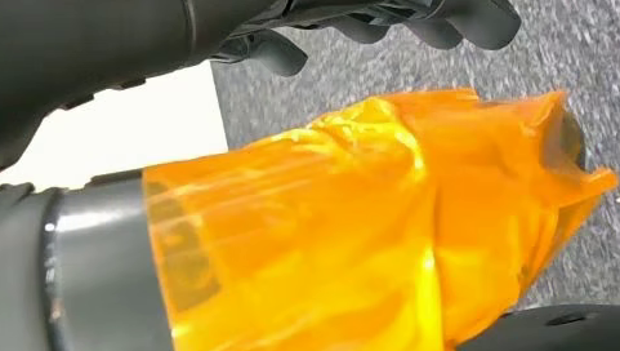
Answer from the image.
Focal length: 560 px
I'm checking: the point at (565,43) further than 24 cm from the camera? yes
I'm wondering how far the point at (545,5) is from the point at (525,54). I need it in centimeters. 5 cm
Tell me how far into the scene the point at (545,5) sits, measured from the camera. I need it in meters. 0.55 m
